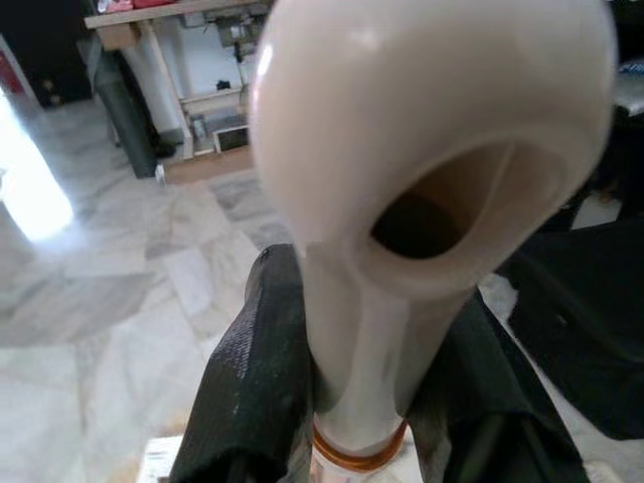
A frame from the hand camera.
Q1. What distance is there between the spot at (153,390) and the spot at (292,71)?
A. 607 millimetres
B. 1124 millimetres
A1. B.

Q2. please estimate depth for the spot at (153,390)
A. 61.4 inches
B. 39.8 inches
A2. B.

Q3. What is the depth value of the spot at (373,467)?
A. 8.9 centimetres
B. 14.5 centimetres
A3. A.

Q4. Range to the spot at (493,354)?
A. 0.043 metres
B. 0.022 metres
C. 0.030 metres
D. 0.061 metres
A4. D.

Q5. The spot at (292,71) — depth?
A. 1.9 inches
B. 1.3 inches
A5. A.

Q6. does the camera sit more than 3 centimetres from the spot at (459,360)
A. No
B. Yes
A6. B.

